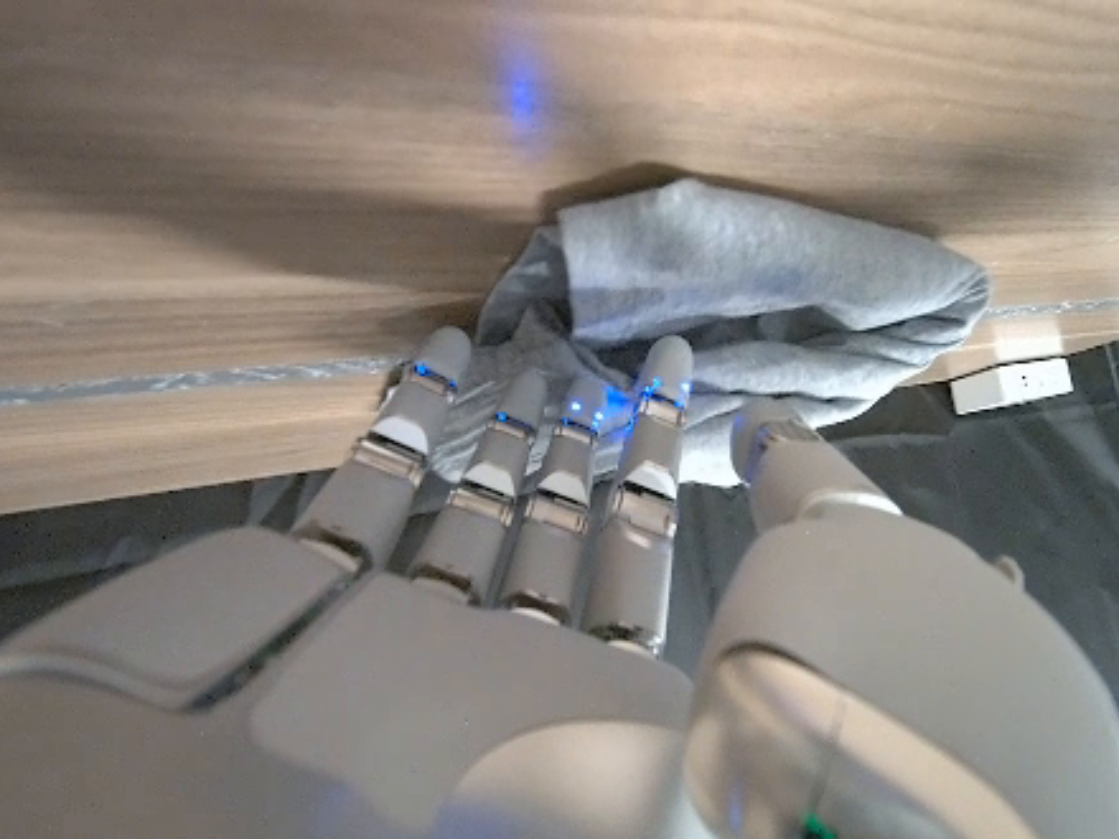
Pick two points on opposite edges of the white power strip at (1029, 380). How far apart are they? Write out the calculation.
Real span ≈ 16.3 cm
Edges: (955, 395), (1069, 372)
Span in the image = sqrt((1069 - 955)^2 + (395 - 372)^2) = 116 px
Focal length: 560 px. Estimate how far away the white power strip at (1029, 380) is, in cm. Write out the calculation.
Distance from the camera = focal length * real span / span in the image = 560 * 16.3 / 116 = 78.7 cm
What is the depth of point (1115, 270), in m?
0.362
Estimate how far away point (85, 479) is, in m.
0.349
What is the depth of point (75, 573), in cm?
41.3
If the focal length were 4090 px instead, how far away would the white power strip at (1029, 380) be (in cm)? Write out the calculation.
Distance from the camera = focal length * real span / span in the image = 4090 * 16.3 / 116 = 574.7 cm
